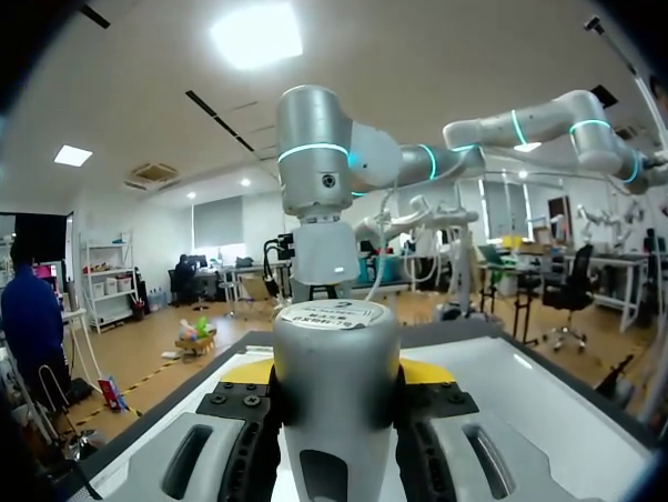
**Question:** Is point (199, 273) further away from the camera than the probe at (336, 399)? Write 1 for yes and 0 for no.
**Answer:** 1

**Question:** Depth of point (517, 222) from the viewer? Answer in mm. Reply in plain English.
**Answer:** Seen from the camera, point (517, 222) lies at a depth of 3582 millimeters.

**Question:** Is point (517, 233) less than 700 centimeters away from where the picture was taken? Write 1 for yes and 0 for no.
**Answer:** 1

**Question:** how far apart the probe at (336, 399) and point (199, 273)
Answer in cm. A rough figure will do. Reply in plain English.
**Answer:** The probe at (336, 399) and point (199, 273) are 548 centimeters apart.

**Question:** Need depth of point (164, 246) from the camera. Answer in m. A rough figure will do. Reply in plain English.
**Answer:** The depth of point (164, 246) is 4.36 meters.

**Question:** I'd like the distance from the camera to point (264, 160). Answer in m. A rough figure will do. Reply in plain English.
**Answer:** From where the picture was taken, point (264, 160) is about 3.69 meters away.

